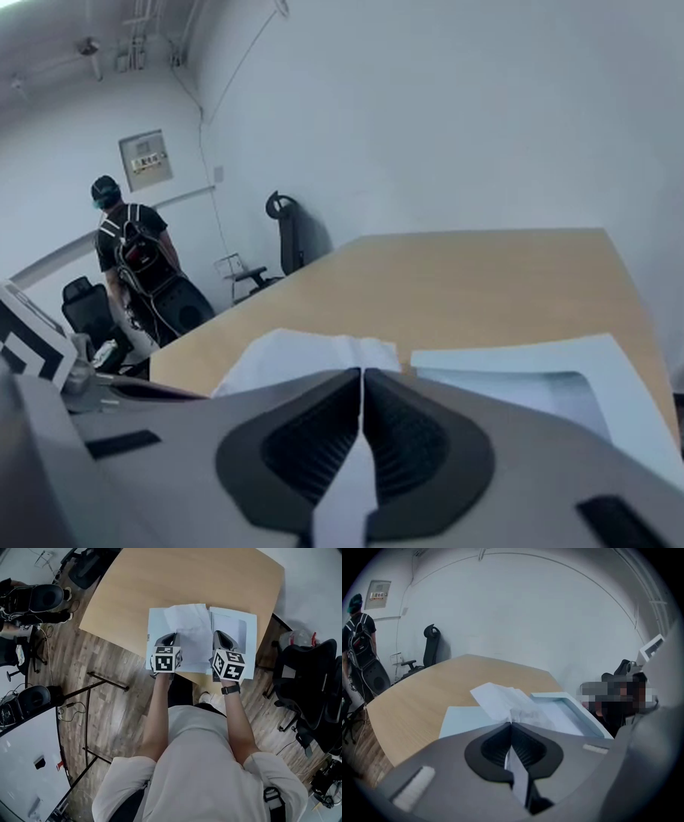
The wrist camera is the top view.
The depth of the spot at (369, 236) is 113.6cm.
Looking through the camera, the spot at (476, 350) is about 24.5cm away.
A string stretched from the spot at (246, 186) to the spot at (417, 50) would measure 176.3cm.
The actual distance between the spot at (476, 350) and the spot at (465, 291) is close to 25.3cm.
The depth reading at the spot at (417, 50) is 56.7cm.
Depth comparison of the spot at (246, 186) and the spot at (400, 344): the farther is the spot at (246, 186).
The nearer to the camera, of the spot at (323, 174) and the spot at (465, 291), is the spot at (465, 291).
